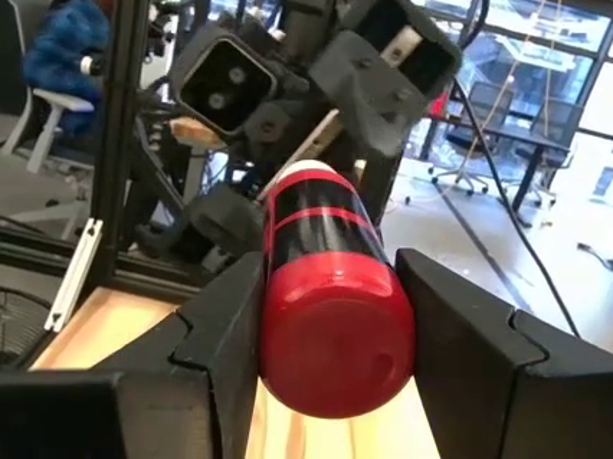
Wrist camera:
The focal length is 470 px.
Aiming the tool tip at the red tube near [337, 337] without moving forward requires 0.3 centimetres left and 0.0 centimetres down.
